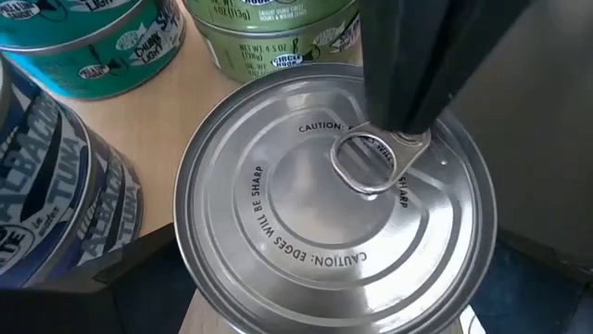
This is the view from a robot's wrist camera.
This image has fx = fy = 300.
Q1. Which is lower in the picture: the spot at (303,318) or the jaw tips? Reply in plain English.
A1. In the picture, the spot at (303,318) appears lower than the jaw tips.

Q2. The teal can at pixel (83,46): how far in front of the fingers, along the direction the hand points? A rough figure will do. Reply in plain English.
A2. The approach depth from the fingertips to the teal can at pixel (83,46) is about 38 mm.

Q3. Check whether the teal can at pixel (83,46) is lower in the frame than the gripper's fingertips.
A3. No.

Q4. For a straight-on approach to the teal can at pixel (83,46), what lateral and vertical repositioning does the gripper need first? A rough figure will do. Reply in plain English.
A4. The end effector points straight at the teal can at pixel (83,46) after shifting 101 mm left and 61 mm up.

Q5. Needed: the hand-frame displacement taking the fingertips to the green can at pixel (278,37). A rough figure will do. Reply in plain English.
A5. For the tool tip to get to the green can at pixel (278,37), move it 18 mm left, 64 mm up and 26 mm forward.

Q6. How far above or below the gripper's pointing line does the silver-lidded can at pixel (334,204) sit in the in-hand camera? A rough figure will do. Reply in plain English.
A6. According to the wrist camera, the silver-lidded can at pixel (334,204) sits relative to the claw's center line at 20 mm up.

